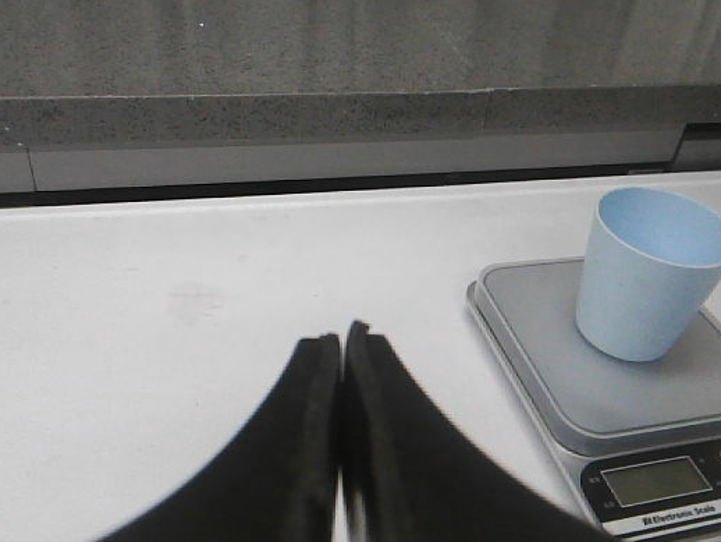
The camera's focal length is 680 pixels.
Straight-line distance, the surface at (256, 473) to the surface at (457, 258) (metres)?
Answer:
About 0.477 m
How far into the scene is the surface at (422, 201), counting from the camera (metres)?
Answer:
About 0.604 m
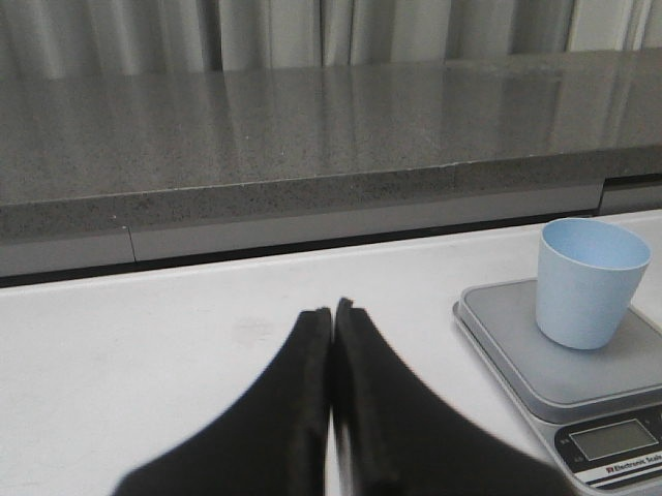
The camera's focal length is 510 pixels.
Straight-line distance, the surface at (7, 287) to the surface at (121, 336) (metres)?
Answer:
About 0.173 m
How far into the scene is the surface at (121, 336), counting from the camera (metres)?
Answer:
About 0.479 m
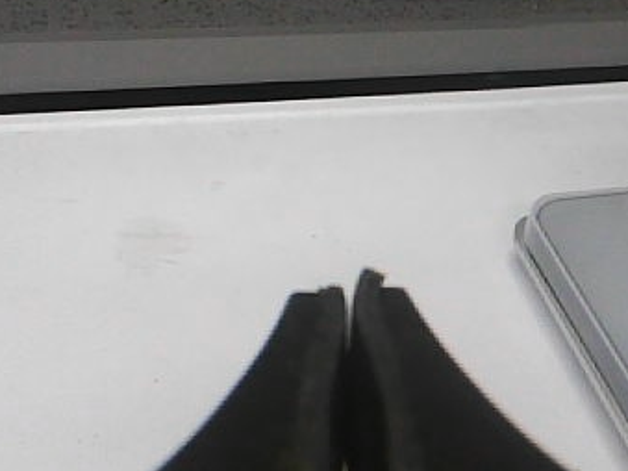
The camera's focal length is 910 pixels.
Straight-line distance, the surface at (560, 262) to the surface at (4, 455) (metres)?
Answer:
About 0.260 m
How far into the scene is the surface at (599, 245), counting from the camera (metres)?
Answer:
About 0.447 m
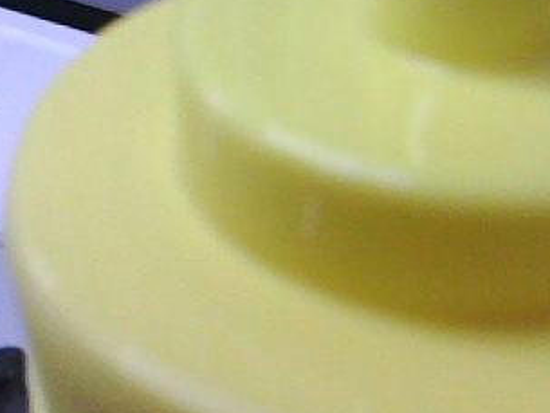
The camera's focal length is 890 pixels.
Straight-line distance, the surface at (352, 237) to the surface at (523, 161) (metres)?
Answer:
About 0.011 m
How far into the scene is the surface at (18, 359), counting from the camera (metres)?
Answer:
About 0.111 m
